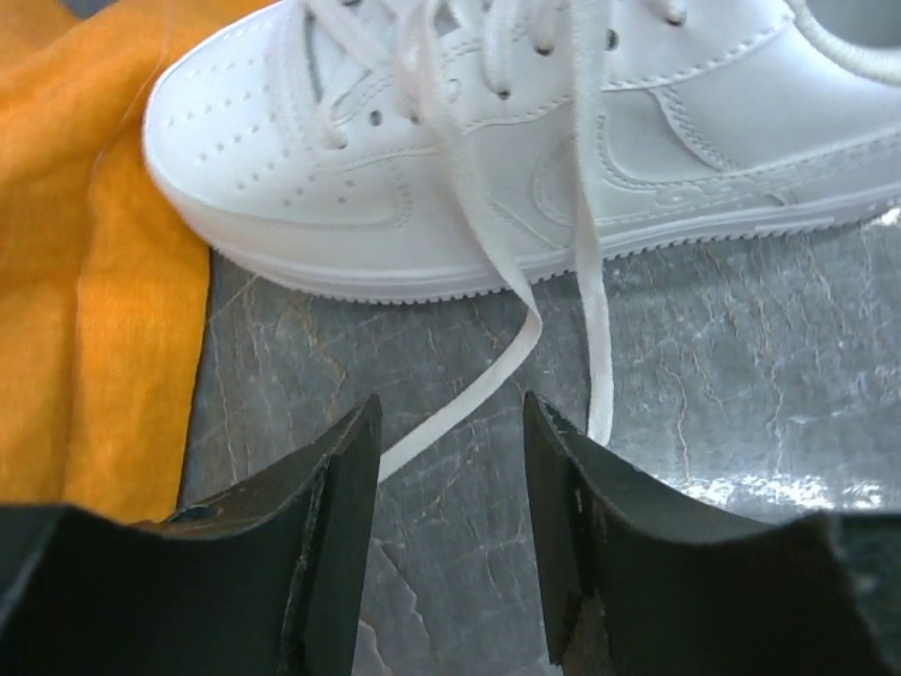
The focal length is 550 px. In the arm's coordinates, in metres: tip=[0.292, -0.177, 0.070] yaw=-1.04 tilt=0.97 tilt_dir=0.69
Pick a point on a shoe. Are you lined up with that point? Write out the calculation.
Shoe: pixel (465, 185)
Going straight down, the gripper lands at: (490, 400)
Gap right in the picture ≈ 0.005 m, ignoring height (the point only appears left of the landing spot because of the viewpoint)
Gap up in the picture ≈ 0.061 m
Picture right, in the arm's axes = (cos(yaw), sin(yaw)) = (cos(-1.04), sin(-1.04)) = (0.506, -0.862)
Picture up, in the arm's axes = (-sin(yaw), cos(yaw)) = (0.862, 0.506)
Move = gap right · picture right + gap up · picture up = 0.005 · (0.506, -0.862) + 0.061 · (0.862, 0.506) = (0.055, 0.027) m
Target = tip + move = (0.292, -0.177) + (0.055, 0.027) = (0.347, -0.150) m
Length of the move = √(0.055² + 0.027²) = 0.061 m
Lined up (within 0.02 m)? 0.061 ≥ 0.02, so no
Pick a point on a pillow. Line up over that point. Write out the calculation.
Pillow: pixel (100, 255)
Going straight down, the gripper lands at: (490, 400)
Gap right in the picture ≈ -0.138 m
Gap up in the picture ≈ 0.054 m
Picture right, in the arm's axes = (cos(yaw), sin(yaw)) = (cos(-1.04), sin(-1.04)) = (0.506, -0.862)
Picture up, in the arm's axes = (-sin(yaw), cos(yaw)) = (0.862, 0.506)
Move = gap right · picture right + gap up · picture up = -0.138 · (0.506, -0.862) + 0.054 · (0.862, 0.506) = (-0.023, 0.146) m
Target = tip + move = (0.292, -0.177) + (-0.023, 0.146) = (0.269, -0.031) m
Length of the move = √((-0.023)² + 0.146²) = 0.148 m
Lined up before the move (within 0.02 m)? 0.148 ≥ 0.02, so no
